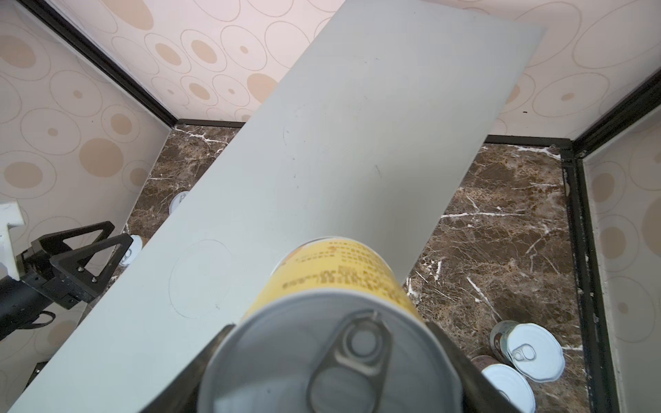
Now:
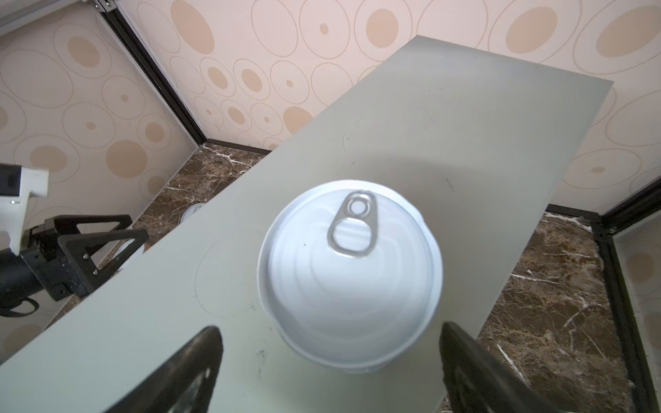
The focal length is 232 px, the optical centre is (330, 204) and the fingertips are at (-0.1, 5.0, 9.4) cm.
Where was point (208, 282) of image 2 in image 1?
[180, 291]
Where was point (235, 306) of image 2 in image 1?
[205, 308]
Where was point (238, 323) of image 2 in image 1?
[206, 322]
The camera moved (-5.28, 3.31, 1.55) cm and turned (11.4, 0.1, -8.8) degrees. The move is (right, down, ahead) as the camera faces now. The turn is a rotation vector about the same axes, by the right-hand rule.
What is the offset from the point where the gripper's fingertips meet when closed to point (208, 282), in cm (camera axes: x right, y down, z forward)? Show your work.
Match in image 1: (180, 291)
Lens distortion: small
With the camera's turn undone = (180, 291) rotated by (-11.4, -0.1, 8.8) degrees = (149, 321)
Shift in x = 149 − 208 = -59 px
Pixels from centre = 149 − 330 = -181 px
Depth = (focal length × move right − pixels from centre × move ahead) / shift = (232 × (-5.28) − (-181) × 1.55) / (-59) = (-1224.96 − (-280.55)) / (-59) = -944.41 / (-59) = 16.0 cm
Right of the camera ≈ -8.5 cm
Down from the camera ≈ 5.0 cm
From the fingertips = (right, down, depth) − fingertips = (-8.5, 5.0, 16.0) − (-0.1, 5.0, 9.4) = (-8.4, 0.0, 6.6) cm
Between the fingers? no
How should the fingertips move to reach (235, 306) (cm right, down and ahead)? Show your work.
Match in image 1: (205, 308)
Lens distortion: small
With the camera's turn undone = (205, 308) rotated by (-11.4, -0.1, 8.8) degrees = (171, 346)
Shift in x = 171 − 235 = -64 px
Pixels from centre = 171 − 330 = -159 px
Depth = (focal length × move right − pixels from centre × move ahead) / shift = (232 × (-5.28) − (-159) × 1.55) / (-64) = (-1224.96 − (-246.45)) / (-64) = -978.51 / (-64) = 15.3 cm
Right of the camera ≈ -6.2 cm
Down from the camera ≈ 6.3 cm
From the fingertips = (right, down, depth) − fingertips = (-6.2, 6.3, 15.3) − (-0.1, 5.0, 9.4) = (-6.1, 1.3, 5.9) cm
Between the fingers? no
